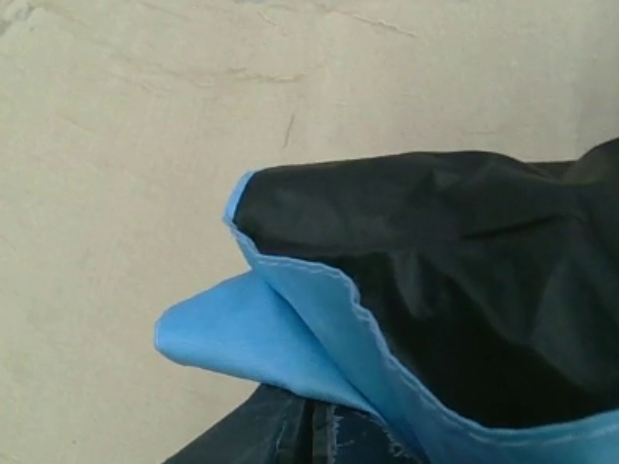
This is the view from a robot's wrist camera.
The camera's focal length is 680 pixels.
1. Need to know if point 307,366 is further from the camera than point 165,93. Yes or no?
No.
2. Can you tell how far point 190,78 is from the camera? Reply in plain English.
Roughly 36.1 centimeters from the viewpoint.
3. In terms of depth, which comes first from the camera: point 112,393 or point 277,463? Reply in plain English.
Point 277,463 is closer to the camera.
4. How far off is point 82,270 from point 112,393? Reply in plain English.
About 6.5 centimeters apart.
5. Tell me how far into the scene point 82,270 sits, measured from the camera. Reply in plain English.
Maybe 34.6 centimeters.
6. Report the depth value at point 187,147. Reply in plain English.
Depth: 34.9 centimeters.
